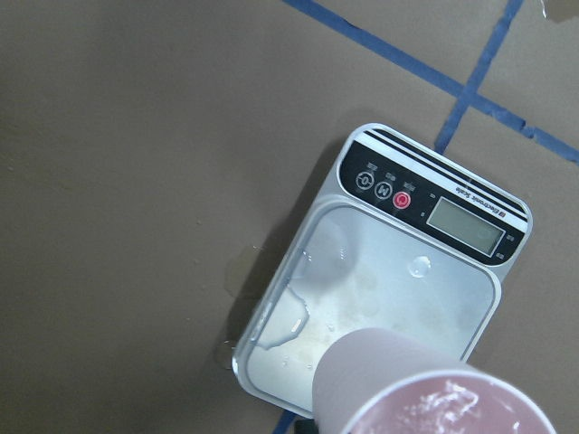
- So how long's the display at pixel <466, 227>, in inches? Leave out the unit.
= 2.0
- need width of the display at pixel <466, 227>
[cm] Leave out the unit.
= 2.1
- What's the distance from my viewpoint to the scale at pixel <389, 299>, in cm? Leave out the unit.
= 28.3
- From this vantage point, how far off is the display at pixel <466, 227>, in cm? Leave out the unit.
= 29.3
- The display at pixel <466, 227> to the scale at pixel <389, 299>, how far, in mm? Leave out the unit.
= 75
